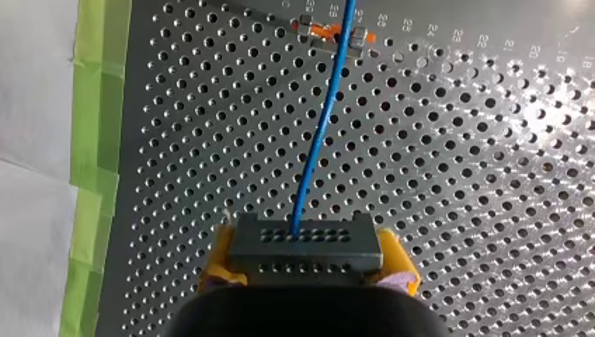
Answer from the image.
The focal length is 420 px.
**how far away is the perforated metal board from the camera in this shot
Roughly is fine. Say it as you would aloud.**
Three hundred fifty-three millimetres.

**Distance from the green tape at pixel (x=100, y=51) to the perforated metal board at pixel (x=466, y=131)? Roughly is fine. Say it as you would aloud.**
Three hundred thirty millimetres.

